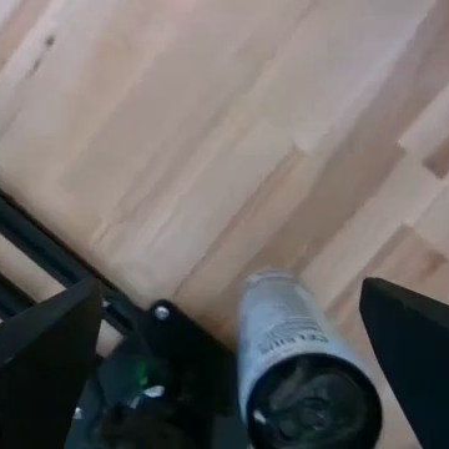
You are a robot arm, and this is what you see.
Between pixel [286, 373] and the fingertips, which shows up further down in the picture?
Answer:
pixel [286, 373]
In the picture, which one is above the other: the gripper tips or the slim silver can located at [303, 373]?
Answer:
the gripper tips
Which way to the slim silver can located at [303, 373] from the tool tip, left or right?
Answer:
right
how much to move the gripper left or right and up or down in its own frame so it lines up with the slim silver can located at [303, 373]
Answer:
right by 3.1 cm and down by 5.2 cm
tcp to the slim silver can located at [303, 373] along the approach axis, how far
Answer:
about 3.3 cm
